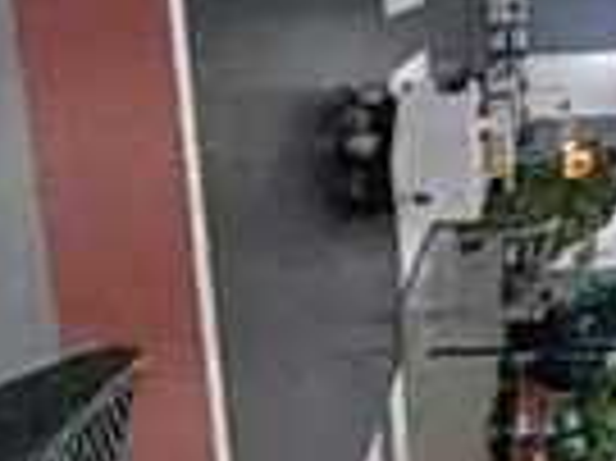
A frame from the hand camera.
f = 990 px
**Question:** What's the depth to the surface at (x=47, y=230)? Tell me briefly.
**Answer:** Estimated at 2.32 m.

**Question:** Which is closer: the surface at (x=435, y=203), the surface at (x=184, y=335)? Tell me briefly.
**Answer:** Looks like the surface at (x=184, y=335).

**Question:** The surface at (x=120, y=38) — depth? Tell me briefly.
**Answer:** Around 2.69 m.

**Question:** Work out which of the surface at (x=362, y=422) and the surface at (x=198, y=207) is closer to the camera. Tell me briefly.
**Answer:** Pretty sure it's the surface at (x=198, y=207).

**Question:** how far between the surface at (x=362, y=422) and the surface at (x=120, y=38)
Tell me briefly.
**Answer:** I'd say 3.29 m.

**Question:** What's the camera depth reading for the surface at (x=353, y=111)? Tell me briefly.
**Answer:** Approximately 5.26 m.

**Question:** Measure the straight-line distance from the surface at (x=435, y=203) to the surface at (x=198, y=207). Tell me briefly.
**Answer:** It comes to 2.10 m.

